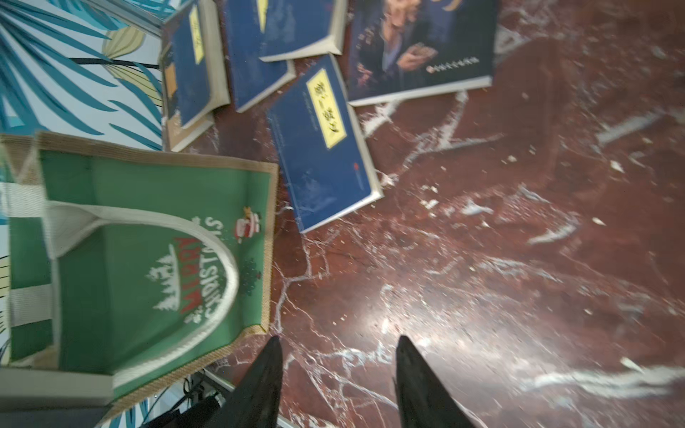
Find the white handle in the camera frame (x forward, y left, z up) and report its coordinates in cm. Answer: (18.2, 19.5, -0.6)
